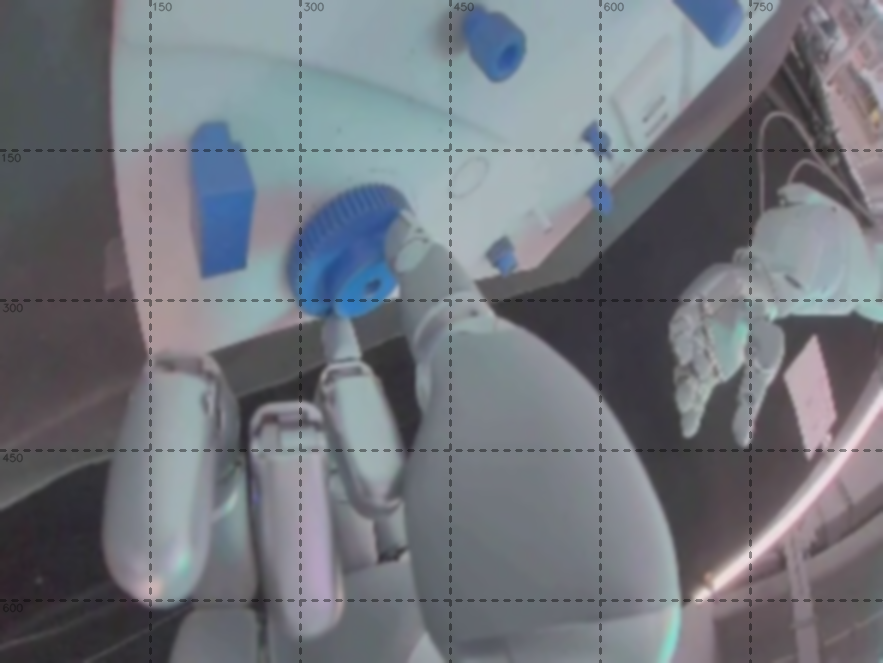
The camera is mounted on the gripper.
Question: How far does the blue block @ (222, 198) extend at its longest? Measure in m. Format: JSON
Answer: {"answer_m": 0.031}

